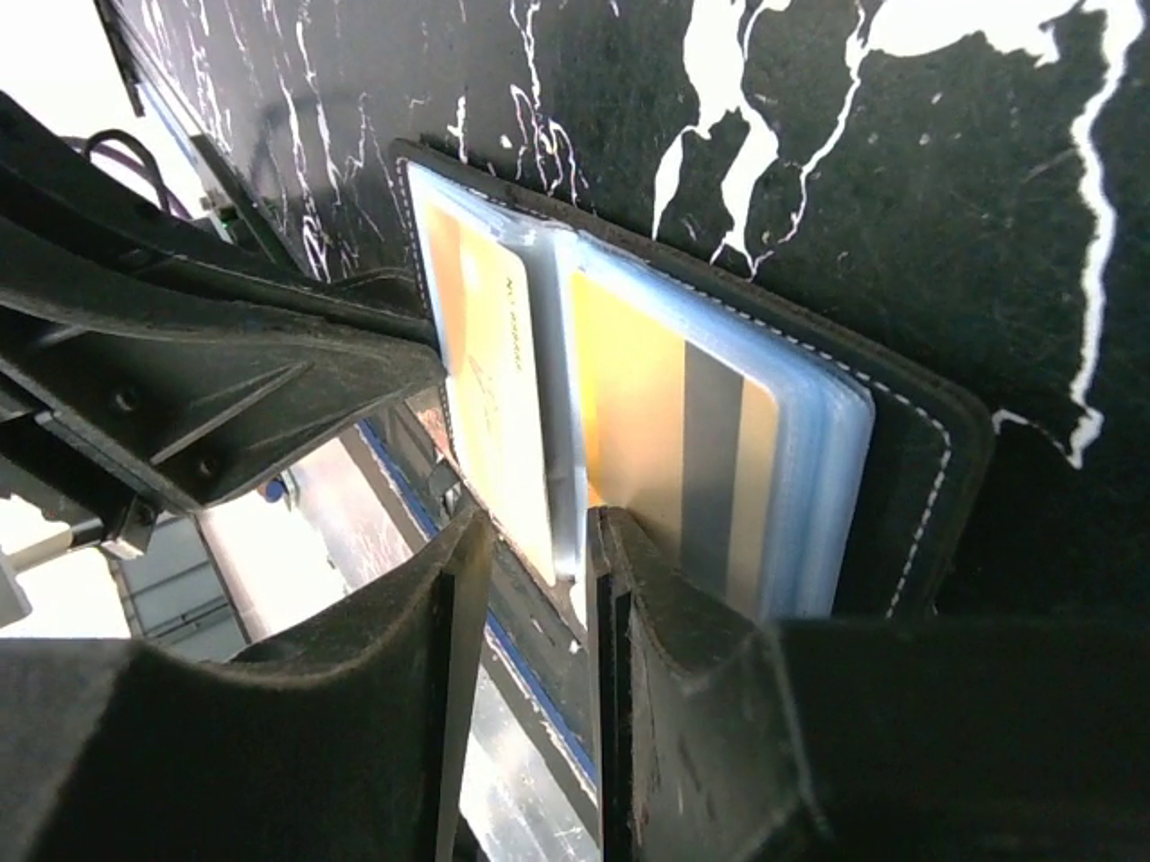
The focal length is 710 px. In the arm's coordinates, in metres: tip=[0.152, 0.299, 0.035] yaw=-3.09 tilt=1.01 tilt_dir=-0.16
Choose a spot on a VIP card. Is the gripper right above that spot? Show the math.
VIP card: at (495, 385)
Going straight down, the gripper lands at: (591, 492)
Error right in the image ≈ -0.032 m
Error up in the image ≈ 0.011 m
Image right, in the arm's axes = (cos(yaw), sin(yaw)) = (cos(-3.09), sin(-3.09)) = (-0.999, -0.052)
Image up, in the arm's axes = (-sin(yaw), cos(yaw)) = (0.052, -0.999)
Move = error right × image right + error up × image up = -0.032 × (-0.999, -0.052) + 0.011 × (0.052, -0.999) = (0.033, -0.009) m
New position = tip + move = (0.152, 0.299) + (0.033, -0.009) = (0.185, 0.290) m
Distance to move = √(0.033² + (-0.009)²) = 0.034 m
Lined up (within 0.02 m)? 0.034 ≥ 0.02, so no
